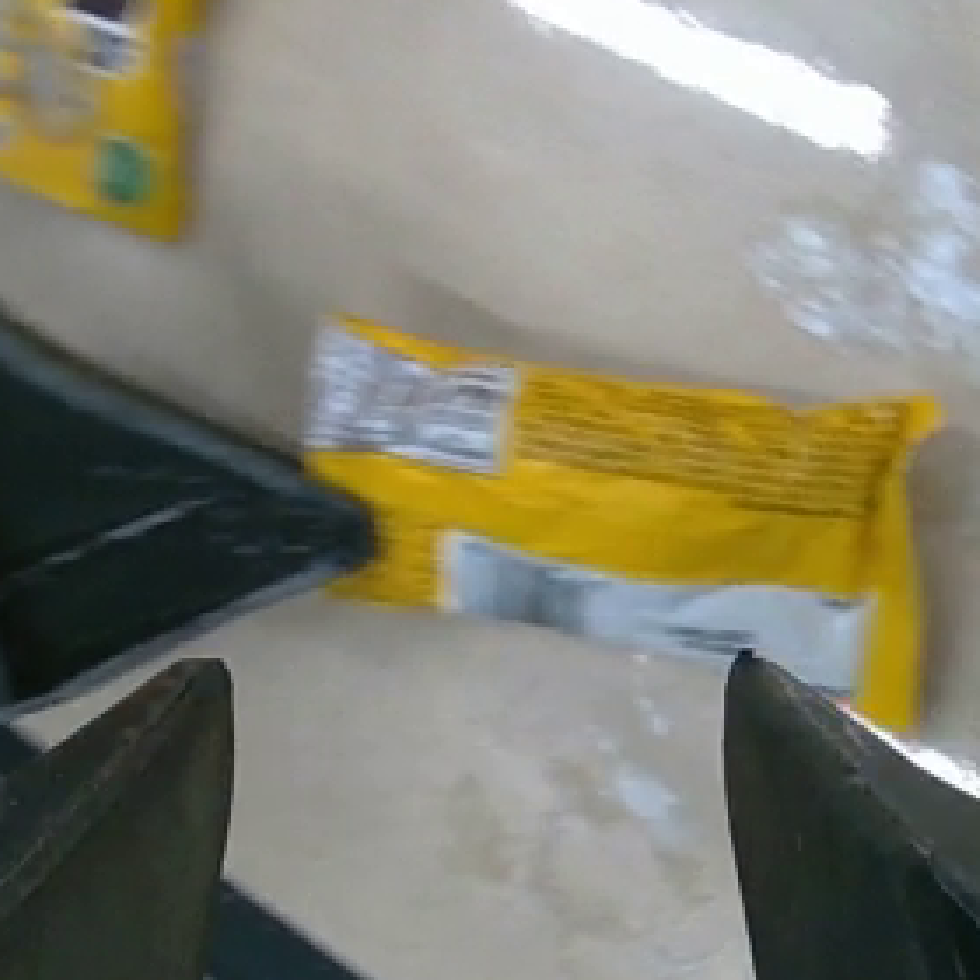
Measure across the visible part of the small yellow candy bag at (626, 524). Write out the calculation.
Physical span ≈ 10.8 cm
Endpoints: (345, 487), (914, 563)
Apparent span = √((914 - 345)² + (563 - 487)²) = 574 px
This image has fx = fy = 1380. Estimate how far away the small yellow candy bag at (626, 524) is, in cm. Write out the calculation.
Depth = focal length × physical span / apparent span = 1380 × 10.8 / 574 = 26.0 cm
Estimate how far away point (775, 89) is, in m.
0.268
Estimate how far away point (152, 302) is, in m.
0.330
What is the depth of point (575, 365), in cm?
28.7
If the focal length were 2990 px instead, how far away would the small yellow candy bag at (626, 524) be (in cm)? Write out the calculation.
Depth = focal length × physical span / apparent span = 2990 × 10.8 / 574 = 56.3 cm
